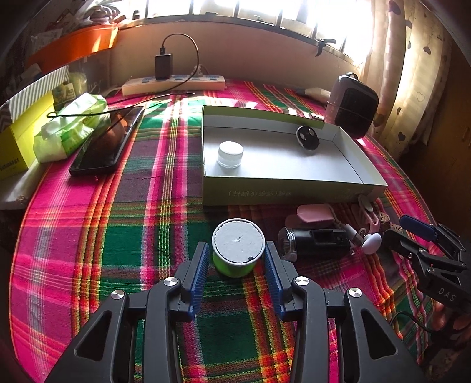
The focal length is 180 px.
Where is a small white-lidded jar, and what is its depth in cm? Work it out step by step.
Position in the image: (231, 152)
Edges: (218, 153), (242, 156)
Apparent size = sqrt((242 - 218)^2 + (156 - 153)^2) = 24 px
Real size ≈ 2.5 cm
Distance = focal length * real size / apparent size = 180 * 2.5 / 24 = 18.8 cm
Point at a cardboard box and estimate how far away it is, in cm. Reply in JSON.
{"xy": [277, 172], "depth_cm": 20.6}
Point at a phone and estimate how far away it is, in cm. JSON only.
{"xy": [99, 156], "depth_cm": 17.3}
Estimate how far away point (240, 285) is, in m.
0.123
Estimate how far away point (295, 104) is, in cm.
40.7
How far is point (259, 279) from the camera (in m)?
0.128
